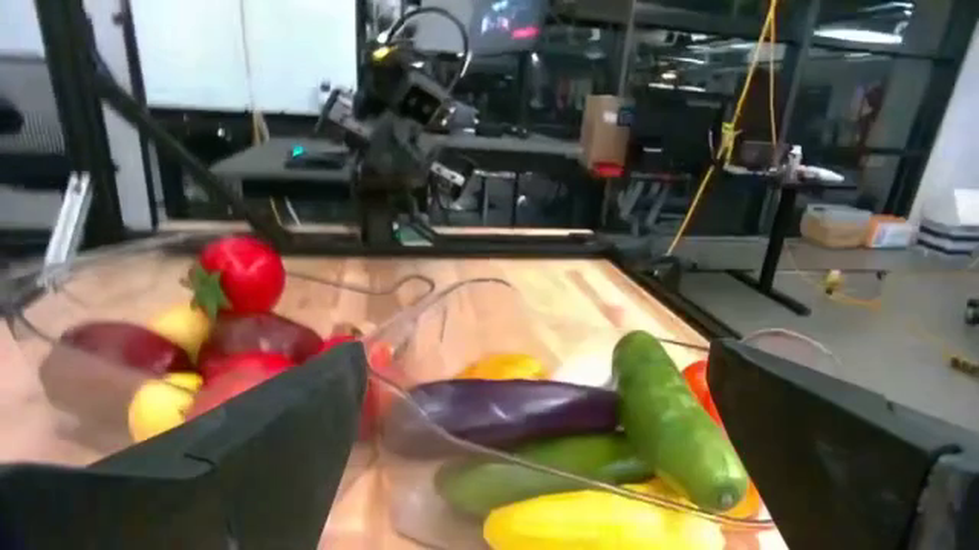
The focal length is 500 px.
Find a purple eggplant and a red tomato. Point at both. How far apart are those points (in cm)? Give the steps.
Purple eggplant: at (497, 413), depth ≈ 27.6 cm
Red tomato: at (242, 258), depth ≈ 38.6 cm
Offset in the image plane ≈ 21.9 cm
Depth offset = 38.6 − 27.6 = 11.0 cm
Distance = √(offset in the image plane² + depth offset²) = √(21.9² + 11.0²) = 24.5 cm
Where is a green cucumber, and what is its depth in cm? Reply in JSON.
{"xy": [675, 434], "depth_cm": 22.1}
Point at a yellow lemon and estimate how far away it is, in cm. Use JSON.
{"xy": [161, 404], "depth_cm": 29.7}
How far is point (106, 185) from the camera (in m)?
0.644
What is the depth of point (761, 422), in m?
0.089
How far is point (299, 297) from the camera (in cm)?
58.9
